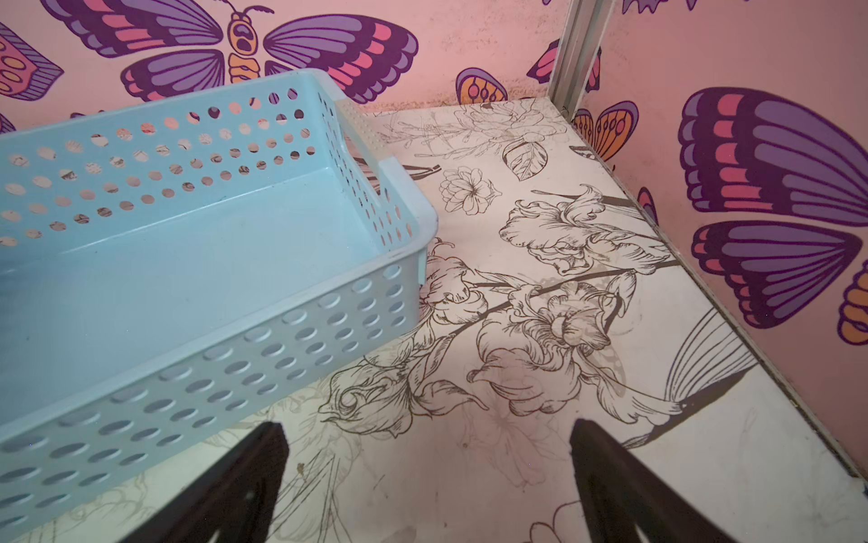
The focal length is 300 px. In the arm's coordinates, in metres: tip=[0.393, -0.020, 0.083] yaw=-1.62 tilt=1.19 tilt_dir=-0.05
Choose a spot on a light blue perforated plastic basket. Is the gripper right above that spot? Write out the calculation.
Light blue perforated plastic basket: pixel (212, 263)
Spot straight below the gripper: (428, 483)
Gap right in the image: about -0.168 m
Gap up in the image: about 0.133 m
Image right, in the arm's axes = (cos(yaw), sin(yaw)) = (cos(-1.62), sin(-1.62)) = (-0.049, -0.999)
Image up, in the arm's axes = (-sin(yaw), cos(yaw)) = (0.999, -0.049)
Move = gap right * image right + gap up * image up = -0.168 * (-0.049, -0.999) + 0.133 * (0.999, -0.049) = (0.141, 0.161) m
New position = tip + move = (0.393, -0.020) + (0.141, 0.161) = (0.534, 0.141) m
Distance to move = sqrt(0.141^2 + 0.161^2) = 0.214 m
Lined up (within 0.02 m)? 0.214 >= 0.02, so no
